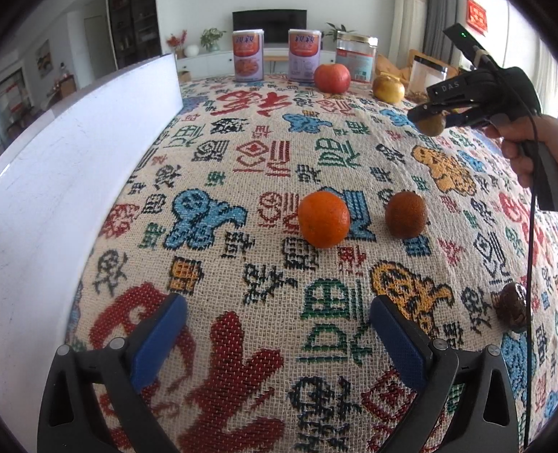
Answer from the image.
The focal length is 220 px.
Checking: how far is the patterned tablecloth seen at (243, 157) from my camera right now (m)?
Around 0.199 meters.
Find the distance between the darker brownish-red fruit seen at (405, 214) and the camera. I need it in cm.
Depth: 12.4 centimeters.
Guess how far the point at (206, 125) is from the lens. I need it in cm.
25.0 centimeters, roughly.
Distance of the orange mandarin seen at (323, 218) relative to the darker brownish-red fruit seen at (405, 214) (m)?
Best guess: 0.057 meters.
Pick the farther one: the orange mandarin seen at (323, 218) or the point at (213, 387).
Looks like the orange mandarin seen at (323, 218).
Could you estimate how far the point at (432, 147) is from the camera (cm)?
Its depth is about 23.8 centimeters.
